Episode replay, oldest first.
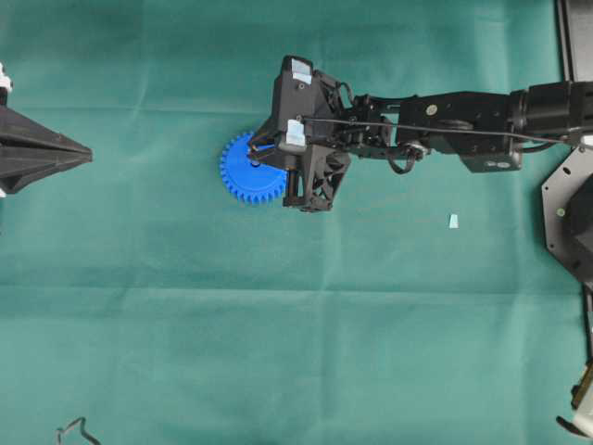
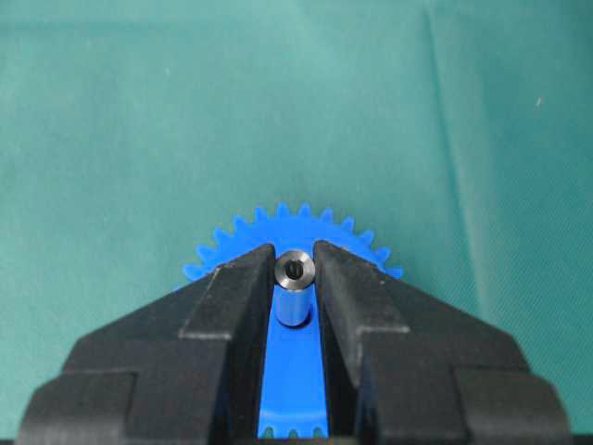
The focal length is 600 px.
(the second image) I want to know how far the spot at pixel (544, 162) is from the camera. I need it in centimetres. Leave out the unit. 27.3
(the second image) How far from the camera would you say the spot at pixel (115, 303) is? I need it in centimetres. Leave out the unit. 24.6
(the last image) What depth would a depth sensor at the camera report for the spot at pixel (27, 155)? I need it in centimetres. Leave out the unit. 27.1
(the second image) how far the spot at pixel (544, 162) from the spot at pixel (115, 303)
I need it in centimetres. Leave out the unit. 19.8
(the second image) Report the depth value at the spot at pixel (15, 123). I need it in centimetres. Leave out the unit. 27.6
